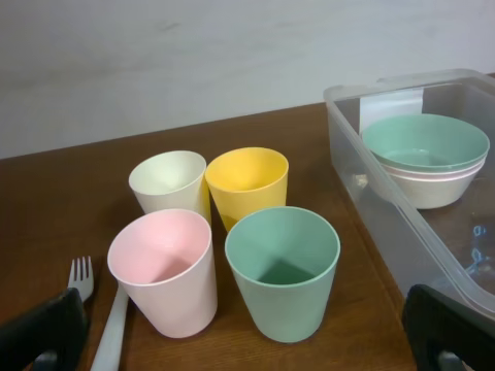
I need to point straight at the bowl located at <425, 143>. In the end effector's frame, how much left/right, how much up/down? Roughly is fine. Right 21 cm / down 6 cm.
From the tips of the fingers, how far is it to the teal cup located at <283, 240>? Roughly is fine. 18 cm.
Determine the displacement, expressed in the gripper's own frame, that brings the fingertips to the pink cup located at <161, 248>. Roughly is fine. Left 7 cm / down 10 cm / forward 16 cm.
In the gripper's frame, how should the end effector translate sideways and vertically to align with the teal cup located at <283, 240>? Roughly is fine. Right 3 cm / down 8 cm.
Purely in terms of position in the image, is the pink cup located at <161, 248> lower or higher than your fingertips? Higher.
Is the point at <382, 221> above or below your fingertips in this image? Above.
